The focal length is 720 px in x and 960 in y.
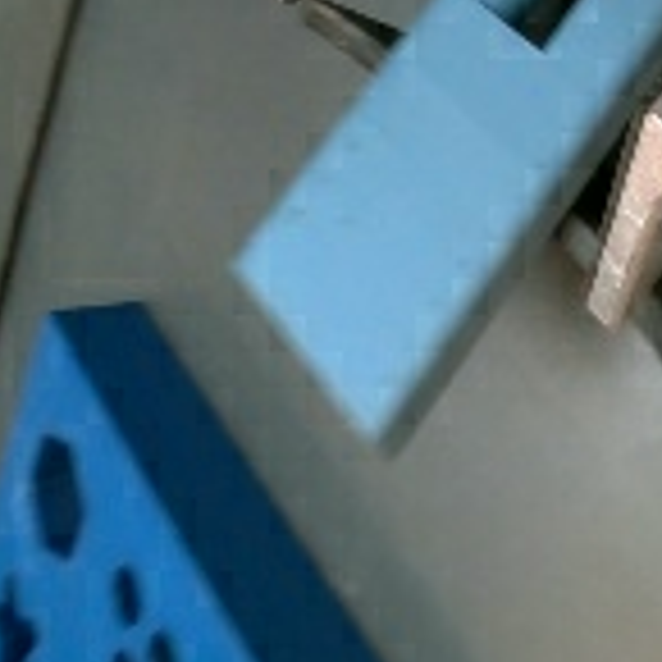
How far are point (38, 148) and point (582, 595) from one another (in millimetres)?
341

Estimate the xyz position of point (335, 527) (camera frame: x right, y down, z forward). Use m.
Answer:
(0.003, 0.059, 0.296)

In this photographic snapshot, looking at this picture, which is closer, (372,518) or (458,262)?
(458,262)

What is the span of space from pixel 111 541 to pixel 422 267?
201mm

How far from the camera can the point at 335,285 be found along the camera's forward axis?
0.16 meters

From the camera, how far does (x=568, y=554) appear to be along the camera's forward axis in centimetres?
23.3

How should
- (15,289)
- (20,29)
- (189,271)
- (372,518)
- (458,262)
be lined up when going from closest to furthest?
(458,262) < (372,518) < (189,271) < (20,29) < (15,289)

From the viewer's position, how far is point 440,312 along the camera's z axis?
149 millimetres

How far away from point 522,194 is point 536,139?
11mm

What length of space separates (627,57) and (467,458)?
0.433ft

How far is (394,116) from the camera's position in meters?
0.17

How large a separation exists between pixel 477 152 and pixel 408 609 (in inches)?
6.34

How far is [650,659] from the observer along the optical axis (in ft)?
0.72

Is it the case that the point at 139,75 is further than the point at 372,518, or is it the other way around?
the point at 139,75

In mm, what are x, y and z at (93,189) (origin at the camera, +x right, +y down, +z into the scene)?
(-125, -57, 388)

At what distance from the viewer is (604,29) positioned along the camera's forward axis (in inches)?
6.08

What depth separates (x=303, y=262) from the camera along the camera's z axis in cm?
16.3

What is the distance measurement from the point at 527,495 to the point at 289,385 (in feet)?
0.36

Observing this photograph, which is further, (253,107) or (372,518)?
(253,107)

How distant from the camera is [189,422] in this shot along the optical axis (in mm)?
324

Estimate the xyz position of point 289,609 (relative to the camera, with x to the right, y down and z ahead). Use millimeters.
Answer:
(-15, 79, 281)

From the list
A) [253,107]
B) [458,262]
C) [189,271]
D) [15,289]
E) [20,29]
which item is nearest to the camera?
[458,262]

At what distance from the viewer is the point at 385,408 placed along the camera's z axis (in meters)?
0.15
